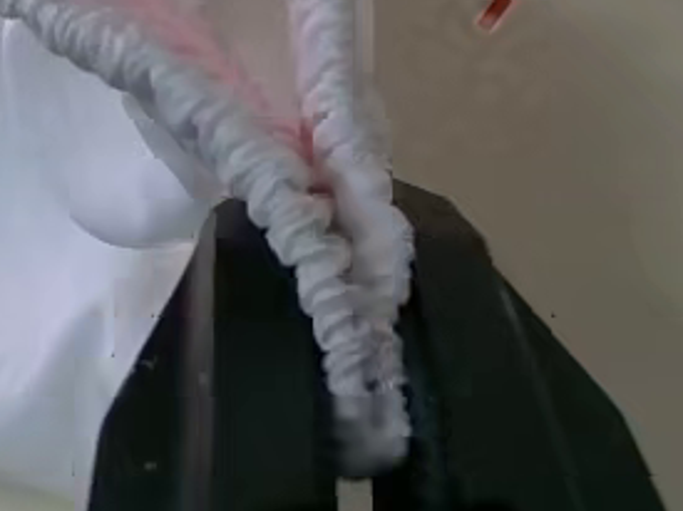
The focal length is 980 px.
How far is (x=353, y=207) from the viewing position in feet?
0.237

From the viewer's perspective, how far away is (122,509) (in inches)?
2.36

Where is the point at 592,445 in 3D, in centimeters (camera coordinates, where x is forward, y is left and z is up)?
(6.5, -1.5, -1.2)

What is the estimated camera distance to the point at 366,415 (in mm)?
67

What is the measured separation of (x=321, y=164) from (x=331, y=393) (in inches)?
0.69

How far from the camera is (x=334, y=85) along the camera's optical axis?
0.075 metres

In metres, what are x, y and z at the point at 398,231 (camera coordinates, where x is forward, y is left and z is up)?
(0.072, -0.004, 0.002)

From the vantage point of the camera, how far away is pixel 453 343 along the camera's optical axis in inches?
2.61

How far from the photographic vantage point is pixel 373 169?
7.4 cm

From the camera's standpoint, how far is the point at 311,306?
67mm

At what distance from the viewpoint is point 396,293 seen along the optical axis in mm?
70

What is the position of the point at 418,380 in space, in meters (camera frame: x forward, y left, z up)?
(0.066, -0.005, -0.008)

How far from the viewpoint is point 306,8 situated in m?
0.077

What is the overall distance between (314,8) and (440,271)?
0.077ft
